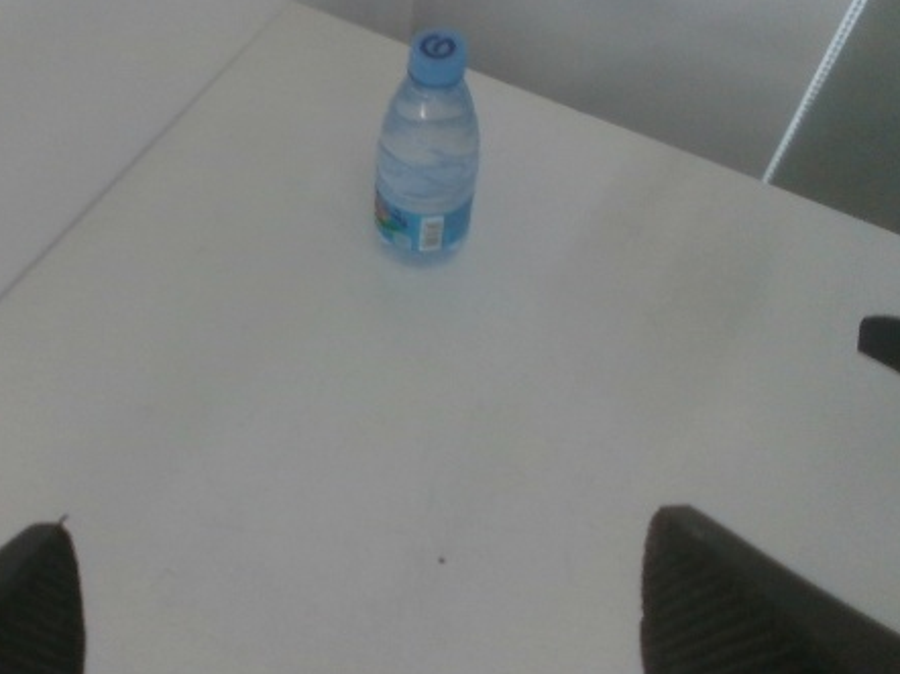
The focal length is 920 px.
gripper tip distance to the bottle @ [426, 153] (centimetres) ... 44.3
